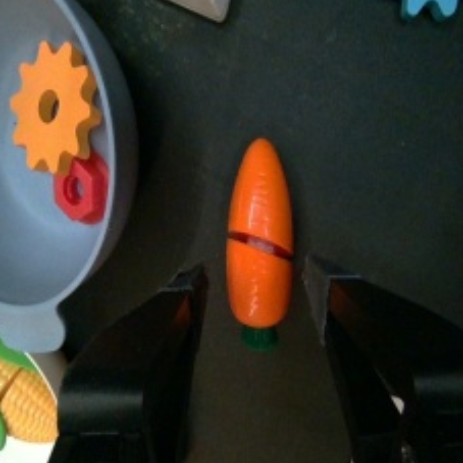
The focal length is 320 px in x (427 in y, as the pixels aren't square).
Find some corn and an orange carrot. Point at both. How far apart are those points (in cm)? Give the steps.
Corn: at (1, 380), depth ≈ 19.1 cm
Orange carrot: at (262, 229), depth ≈ 15.5 cm
Offset across the image ≈ 16.9 cm
Depth offset = 19.1 - 15.5 = 3.6 cm
Total distance = sqrt(offset across the image^2 + depth offset^2) = sqrt(16.9^2 + 3.6^2) = 17.3 cm
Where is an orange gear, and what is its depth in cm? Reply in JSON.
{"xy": [56, 103], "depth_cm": 17.5}
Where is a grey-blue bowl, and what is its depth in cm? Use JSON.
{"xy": [19, 200], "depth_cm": 19.5}
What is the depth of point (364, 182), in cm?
16.7
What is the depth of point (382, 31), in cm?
15.5
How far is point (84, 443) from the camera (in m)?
0.07
